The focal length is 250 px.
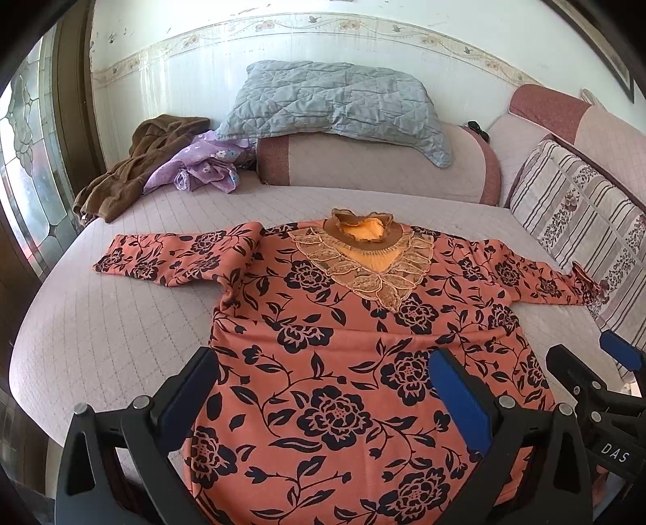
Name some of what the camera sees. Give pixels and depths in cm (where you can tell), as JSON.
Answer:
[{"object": "quilted pink bed", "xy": [100, 334]}, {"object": "brown garment", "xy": [133, 170], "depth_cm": 52.6}, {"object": "crumpled purple floral garment", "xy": [202, 170], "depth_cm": 53.9}, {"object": "orange blouse", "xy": [335, 355], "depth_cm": 28.3}]

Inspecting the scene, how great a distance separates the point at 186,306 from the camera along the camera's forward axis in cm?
32.5

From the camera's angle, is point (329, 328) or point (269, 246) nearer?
point (329, 328)

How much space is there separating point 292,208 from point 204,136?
1.449ft

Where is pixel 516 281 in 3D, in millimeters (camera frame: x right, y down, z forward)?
(405, 9, 403)

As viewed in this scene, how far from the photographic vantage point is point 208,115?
754 mm

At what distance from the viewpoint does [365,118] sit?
51.6cm

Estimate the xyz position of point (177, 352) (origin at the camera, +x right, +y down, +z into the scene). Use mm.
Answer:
(-186, 97, 270)

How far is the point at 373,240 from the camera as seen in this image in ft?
1.479

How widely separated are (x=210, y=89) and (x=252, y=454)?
1087 mm

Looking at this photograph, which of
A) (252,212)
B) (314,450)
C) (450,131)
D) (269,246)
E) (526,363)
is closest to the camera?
(314,450)

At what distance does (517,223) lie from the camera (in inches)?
24.25

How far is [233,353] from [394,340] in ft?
0.631

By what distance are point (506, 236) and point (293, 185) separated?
62.2 centimetres

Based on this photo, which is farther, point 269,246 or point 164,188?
point 164,188

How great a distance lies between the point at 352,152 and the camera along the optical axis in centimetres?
61.3

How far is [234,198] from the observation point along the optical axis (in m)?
0.566

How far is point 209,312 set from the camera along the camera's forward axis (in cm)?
32.5
